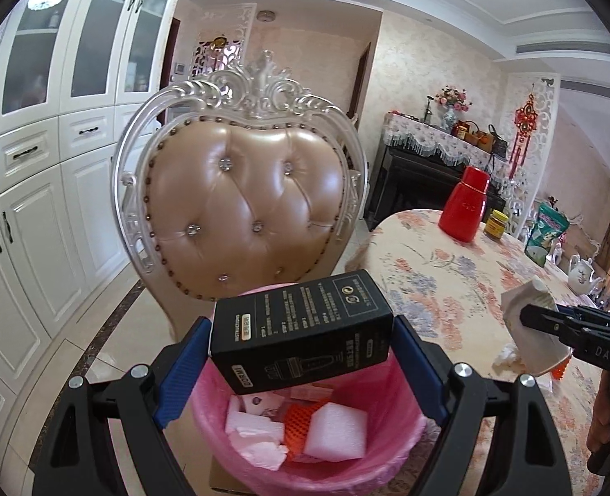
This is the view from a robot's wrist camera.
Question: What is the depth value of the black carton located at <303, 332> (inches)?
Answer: About 4.0in from the camera.

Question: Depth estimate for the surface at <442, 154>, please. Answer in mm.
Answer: Close to 2211mm.

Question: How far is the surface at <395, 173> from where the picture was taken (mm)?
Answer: I'd estimate 2212mm.

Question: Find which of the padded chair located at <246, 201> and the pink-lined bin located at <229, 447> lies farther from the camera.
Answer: The padded chair is the farther one.

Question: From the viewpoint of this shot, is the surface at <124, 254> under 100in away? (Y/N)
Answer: Y

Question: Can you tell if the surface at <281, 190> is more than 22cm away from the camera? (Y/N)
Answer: Y

